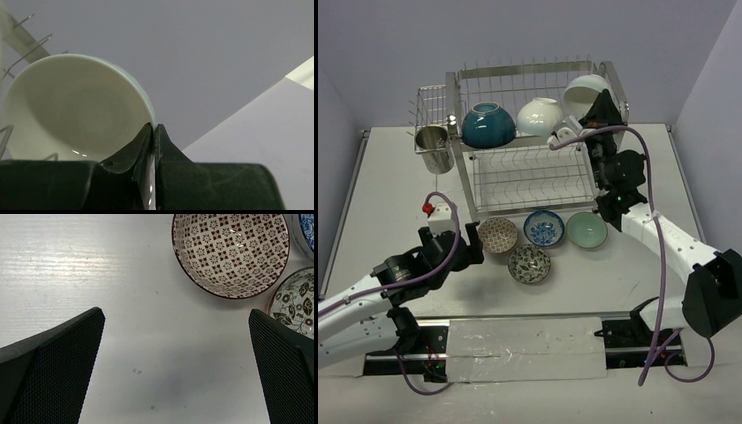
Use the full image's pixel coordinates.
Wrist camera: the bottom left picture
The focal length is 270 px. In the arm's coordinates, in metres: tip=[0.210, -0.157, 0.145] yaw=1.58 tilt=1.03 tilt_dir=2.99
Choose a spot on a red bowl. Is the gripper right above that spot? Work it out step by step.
Red bowl: at (231, 236)
Spot straight below the gripper: (148, 314)
Offset right in the image ≈ 0.087 m
Offset up in the image ≈ 0.085 m
Image right, in the arm's axes = (cos(yaw), sin(yaw)) = (cos(1.58), sin(1.58)) = (-0.009, 1.000)
Image up, in the arm's axes = (-sin(yaw), cos(yaw)) = (-1.000, -0.009)
Move = offset right * image right + offset up * image up = 0.087 * (-0.009, 1.000) + 0.085 * (-1.000, -0.009) = (-0.086, 0.086) m
Target = tip + move = (0.210, -0.157) + (-0.086, 0.086) = (0.124, -0.071) m
Distance to move = sqrt((-0.086)^2 + 0.086^2) = 0.122 m
Lined up (within 0.02 m)? 0.122 >= 0.02, so no
